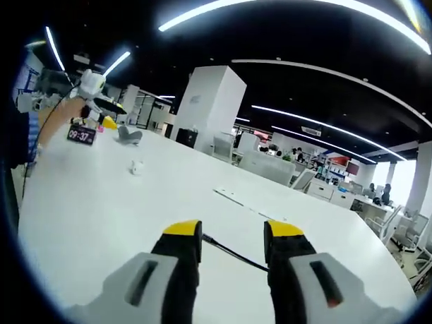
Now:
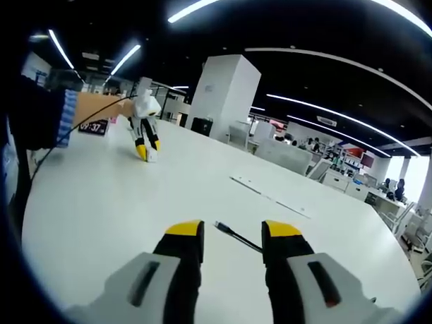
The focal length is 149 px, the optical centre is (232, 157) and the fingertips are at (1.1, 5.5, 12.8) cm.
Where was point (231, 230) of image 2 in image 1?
[214, 241]
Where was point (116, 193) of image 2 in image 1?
[105, 203]
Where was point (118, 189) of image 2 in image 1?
[107, 199]
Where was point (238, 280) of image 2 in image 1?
[225, 287]
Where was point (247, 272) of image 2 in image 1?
[234, 282]
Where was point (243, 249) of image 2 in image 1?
[228, 259]
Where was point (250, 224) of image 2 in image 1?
[233, 235]
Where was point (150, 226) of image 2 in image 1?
[137, 235]
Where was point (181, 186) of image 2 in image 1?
[166, 197]
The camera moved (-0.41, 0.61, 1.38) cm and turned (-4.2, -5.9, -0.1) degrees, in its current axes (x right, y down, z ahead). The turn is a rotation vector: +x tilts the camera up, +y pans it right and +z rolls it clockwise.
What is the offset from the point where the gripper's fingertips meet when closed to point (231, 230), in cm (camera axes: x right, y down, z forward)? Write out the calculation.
In image 1: (214, 241)
Lens distortion: too large to triangulate
Depth: about 23.6 cm
Right of the camera: about -0.1 cm
Down from the camera: about 12.7 cm
From the fingertips = (right, down, depth) - fingertips = (-0.1, 12.7, 23.6) - (1.1, 5.5, 12.8) = (-1.2, 7.2, 10.8) cm
Is that point where the fingertips would close? no
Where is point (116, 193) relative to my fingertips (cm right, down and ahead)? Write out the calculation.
In image 1: (105, 203)
Lens distortion: too large to triangulate
Depth: about 21.4 cm
Right of the camera: about -21.9 cm
Down from the camera: about 6.9 cm
From the fingertips = (right, down, depth) - fingertips = (-21.9, 6.9, 21.4) - (1.1, 5.5, 12.8) = (-23.0, 1.4, 8.6) cm
Is that point where the fingertips would close? no
